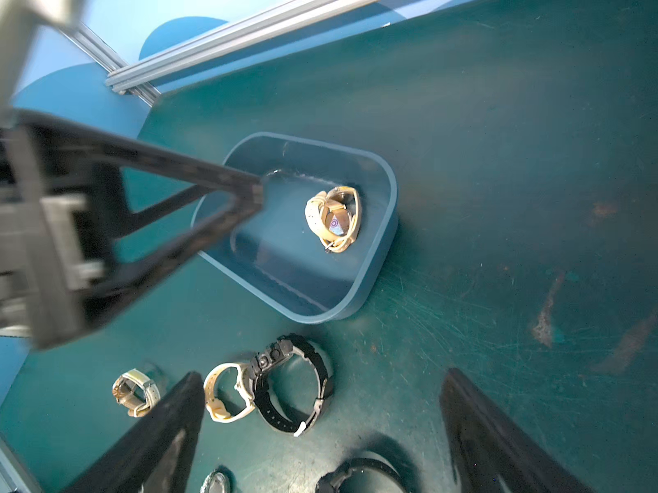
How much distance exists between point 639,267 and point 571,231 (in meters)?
0.046

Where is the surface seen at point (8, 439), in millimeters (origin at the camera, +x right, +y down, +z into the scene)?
(-542, 305, 446)

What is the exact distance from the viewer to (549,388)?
0.217 meters

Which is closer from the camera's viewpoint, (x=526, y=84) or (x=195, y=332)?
(x=526, y=84)

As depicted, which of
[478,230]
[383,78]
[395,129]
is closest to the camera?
[478,230]

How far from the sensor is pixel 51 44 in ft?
1.785

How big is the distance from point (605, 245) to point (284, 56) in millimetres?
541

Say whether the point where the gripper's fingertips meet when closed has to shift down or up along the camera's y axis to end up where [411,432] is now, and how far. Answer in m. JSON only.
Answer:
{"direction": "down", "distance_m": 0.096}

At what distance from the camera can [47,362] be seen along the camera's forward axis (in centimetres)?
47.7

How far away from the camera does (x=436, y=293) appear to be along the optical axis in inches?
10.61

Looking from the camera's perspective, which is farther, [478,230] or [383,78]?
[383,78]

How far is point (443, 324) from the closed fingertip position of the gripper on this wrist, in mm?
193

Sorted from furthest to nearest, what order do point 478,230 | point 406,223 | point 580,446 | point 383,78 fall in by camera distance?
point 383,78
point 406,223
point 478,230
point 580,446

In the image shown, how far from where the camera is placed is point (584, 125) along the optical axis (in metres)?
0.271

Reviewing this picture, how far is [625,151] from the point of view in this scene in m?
0.251

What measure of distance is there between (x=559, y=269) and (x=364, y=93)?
0.310m

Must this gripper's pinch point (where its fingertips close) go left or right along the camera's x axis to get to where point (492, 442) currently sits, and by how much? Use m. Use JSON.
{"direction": "right", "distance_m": 0.043}

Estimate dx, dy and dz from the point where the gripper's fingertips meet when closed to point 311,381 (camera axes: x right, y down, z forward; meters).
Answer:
(-0.018, 0.080, 0.191)

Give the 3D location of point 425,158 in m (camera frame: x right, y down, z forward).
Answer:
(0.110, -0.095, 0.324)

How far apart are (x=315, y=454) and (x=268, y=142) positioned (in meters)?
0.333

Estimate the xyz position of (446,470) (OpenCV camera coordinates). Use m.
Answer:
(0.089, 0.161, 0.224)

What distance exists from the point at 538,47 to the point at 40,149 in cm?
44.3

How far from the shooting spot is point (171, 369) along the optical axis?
1.188ft

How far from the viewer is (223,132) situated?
51.2cm

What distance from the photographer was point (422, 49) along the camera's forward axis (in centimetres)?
38.6

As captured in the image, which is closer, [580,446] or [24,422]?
[580,446]

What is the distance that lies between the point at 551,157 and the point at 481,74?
5.19 inches
